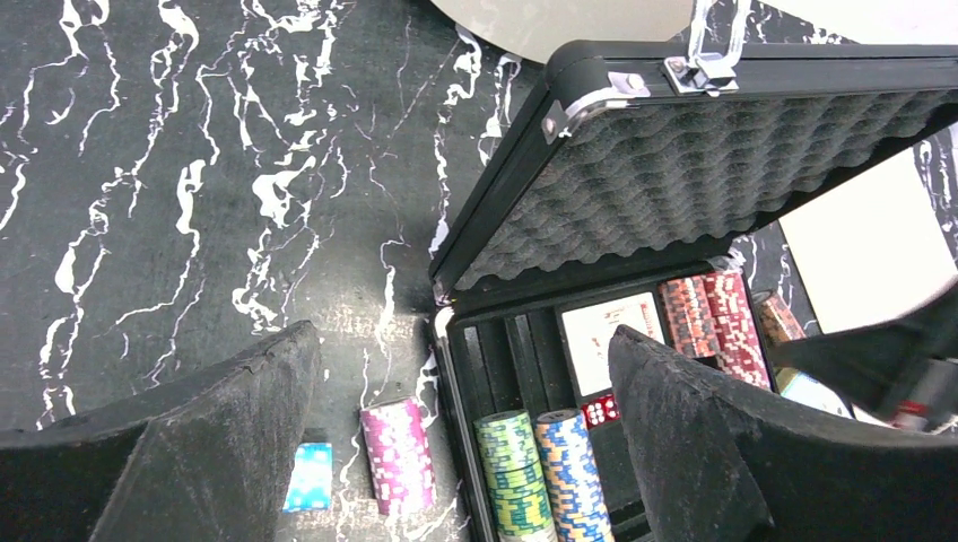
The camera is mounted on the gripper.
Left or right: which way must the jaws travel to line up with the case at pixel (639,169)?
right
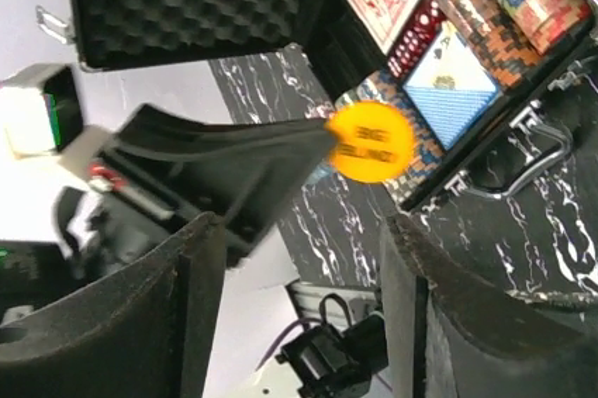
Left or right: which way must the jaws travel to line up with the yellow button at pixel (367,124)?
right
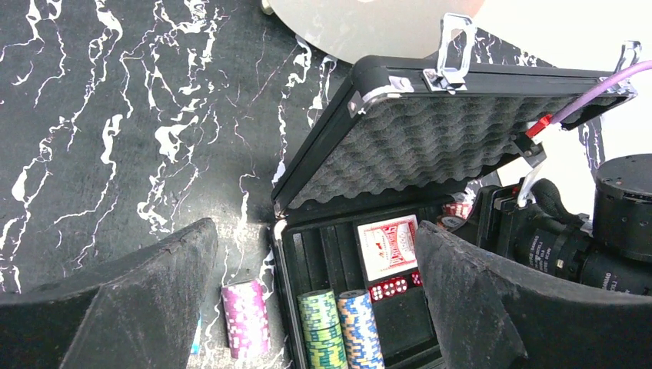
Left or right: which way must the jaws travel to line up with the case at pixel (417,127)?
right
